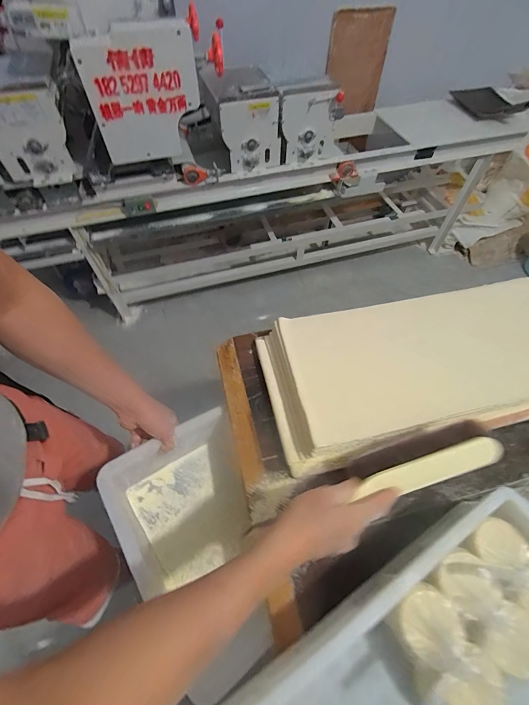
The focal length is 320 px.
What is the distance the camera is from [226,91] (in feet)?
3.512

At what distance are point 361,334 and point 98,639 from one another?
102.1cm

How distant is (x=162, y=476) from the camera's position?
64.7 cm

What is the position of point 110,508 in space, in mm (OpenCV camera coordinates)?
(-253, 255, 517)

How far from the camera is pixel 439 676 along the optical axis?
0.351 metres

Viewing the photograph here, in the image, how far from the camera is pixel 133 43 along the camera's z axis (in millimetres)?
818

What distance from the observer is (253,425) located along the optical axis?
1.974 feet

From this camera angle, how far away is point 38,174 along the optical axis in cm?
104.6

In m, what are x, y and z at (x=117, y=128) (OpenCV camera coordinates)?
(-0.438, -0.667, 0.942)

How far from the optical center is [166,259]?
1824mm

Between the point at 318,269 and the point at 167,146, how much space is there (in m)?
1.164

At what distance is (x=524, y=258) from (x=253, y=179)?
5.817ft

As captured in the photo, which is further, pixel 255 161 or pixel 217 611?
pixel 255 161

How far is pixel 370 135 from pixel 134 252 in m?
1.411

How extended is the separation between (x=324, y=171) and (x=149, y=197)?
724mm

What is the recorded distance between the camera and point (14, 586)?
477 mm

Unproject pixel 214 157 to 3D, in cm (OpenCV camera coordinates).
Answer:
(-22.6, -87.6, 142.0)

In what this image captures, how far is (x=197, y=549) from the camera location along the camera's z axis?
59.2cm

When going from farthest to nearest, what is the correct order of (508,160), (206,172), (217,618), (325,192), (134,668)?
(508,160) → (325,192) → (206,172) → (217,618) → (134,668)

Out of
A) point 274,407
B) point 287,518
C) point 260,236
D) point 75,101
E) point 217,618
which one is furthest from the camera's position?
point 260,236

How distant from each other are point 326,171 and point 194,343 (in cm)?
104.1

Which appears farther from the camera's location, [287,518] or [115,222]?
[115,222]

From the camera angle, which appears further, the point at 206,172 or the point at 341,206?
the point at 341,206
